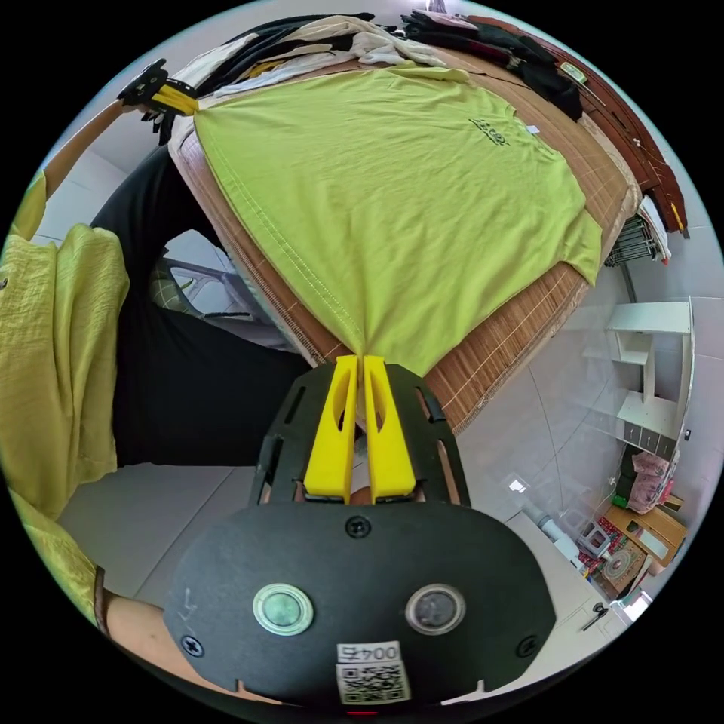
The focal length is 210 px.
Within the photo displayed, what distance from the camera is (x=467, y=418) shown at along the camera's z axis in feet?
0.95

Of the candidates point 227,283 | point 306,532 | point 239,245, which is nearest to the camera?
point 306,532

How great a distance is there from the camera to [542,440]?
3.412 feet

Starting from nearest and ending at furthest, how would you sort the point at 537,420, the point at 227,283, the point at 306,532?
the point at 306,532
the point at 227,283
the point at 537,420

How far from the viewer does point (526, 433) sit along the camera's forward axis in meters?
1.03

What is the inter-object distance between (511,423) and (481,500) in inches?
22.44

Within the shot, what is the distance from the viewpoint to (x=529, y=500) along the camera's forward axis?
111.1cm

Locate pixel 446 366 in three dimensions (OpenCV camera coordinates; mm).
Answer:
(121, -2, 285)

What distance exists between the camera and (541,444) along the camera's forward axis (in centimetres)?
104.4

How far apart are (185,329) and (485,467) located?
1477 mm

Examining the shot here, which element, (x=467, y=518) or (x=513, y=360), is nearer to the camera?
(x=467, y=518)

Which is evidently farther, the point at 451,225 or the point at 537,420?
the point at 537,420

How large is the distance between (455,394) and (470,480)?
113.7 centimetres

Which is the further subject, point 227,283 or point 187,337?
point 227,283

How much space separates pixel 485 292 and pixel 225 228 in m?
0.40

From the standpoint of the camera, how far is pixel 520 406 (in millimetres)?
1006

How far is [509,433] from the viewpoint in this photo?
1028 mm

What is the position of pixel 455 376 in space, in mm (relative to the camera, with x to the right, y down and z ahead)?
(135, 13, 288)

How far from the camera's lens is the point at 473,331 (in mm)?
294

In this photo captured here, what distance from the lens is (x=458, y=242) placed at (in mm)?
263

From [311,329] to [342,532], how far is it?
240 mm

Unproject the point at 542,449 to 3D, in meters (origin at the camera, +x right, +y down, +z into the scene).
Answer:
(1.230, 0.560, 1.050)

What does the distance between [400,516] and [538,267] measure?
45.2cm
